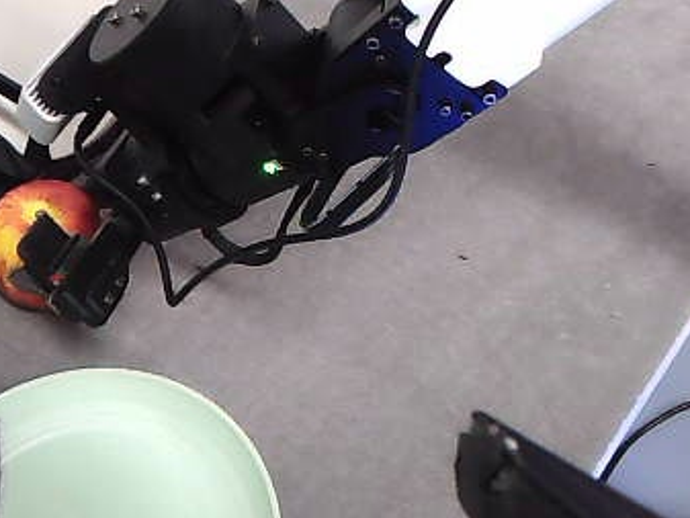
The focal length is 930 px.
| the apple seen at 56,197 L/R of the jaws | left |
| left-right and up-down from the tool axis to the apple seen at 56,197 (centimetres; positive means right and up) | [-10, -9] |
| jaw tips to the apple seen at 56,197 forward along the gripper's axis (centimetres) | 42 |
